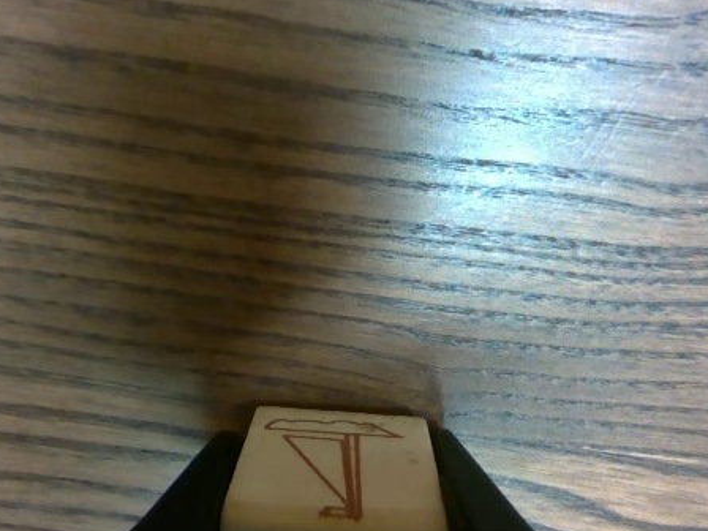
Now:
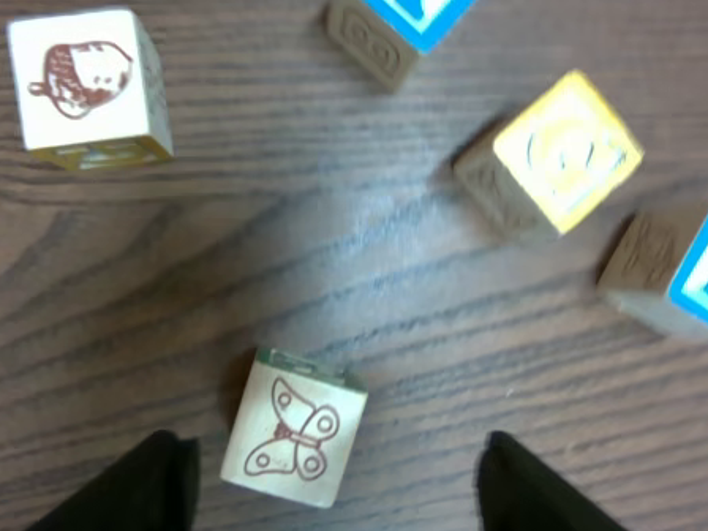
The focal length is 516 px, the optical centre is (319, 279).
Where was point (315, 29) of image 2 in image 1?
out of view
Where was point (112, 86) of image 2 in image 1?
out of view
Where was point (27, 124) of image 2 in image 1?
out of view
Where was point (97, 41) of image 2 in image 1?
out of view
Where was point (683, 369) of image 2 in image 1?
out of view
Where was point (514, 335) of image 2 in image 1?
out of view
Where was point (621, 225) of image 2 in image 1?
out of view
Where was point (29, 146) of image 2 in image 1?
out of view
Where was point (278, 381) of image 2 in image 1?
out of view
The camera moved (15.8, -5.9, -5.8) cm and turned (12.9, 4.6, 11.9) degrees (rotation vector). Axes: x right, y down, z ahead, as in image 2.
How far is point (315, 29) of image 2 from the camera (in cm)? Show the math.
Match in image 1: out of view, so can't triangulate
Depth by eye ≈ 15.4 cm
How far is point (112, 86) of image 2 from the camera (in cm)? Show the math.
Match in image 1: out of view, so can't triangulate
Depth by eye ≈ 12.1 cm
